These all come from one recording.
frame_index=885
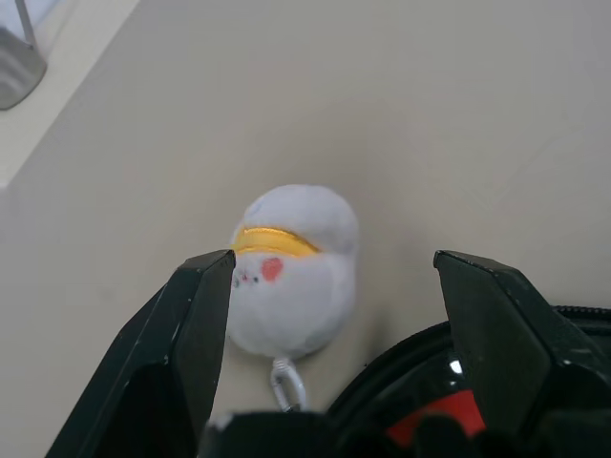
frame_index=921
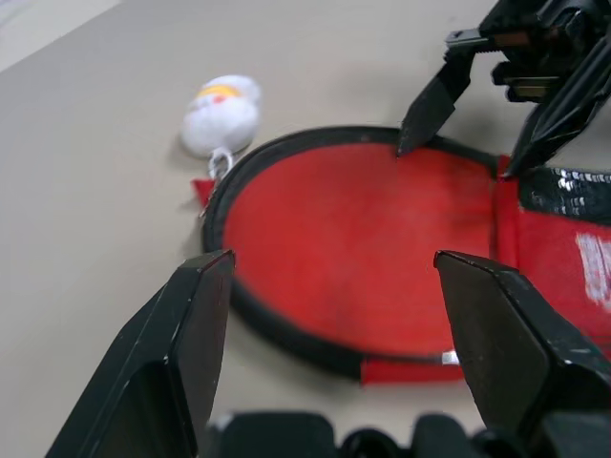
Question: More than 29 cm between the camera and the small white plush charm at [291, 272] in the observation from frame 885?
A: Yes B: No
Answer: B

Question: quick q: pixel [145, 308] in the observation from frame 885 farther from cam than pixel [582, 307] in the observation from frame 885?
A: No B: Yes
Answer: A

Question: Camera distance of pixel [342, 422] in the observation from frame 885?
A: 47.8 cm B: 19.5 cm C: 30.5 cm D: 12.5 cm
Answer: D

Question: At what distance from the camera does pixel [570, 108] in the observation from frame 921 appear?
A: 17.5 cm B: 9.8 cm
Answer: A

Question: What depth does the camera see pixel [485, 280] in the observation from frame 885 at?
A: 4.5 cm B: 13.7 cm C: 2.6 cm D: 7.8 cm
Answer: D

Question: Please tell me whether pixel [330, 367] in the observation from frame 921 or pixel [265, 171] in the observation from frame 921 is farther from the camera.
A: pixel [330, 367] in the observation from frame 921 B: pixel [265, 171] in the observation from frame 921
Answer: B

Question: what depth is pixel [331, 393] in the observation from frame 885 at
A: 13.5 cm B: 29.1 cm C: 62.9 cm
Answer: A

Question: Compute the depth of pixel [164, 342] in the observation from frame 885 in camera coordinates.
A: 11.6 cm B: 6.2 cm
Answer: B

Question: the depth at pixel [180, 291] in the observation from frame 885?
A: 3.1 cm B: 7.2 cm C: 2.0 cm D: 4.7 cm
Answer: B

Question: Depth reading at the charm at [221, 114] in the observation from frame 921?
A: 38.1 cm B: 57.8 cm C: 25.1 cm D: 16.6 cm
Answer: C

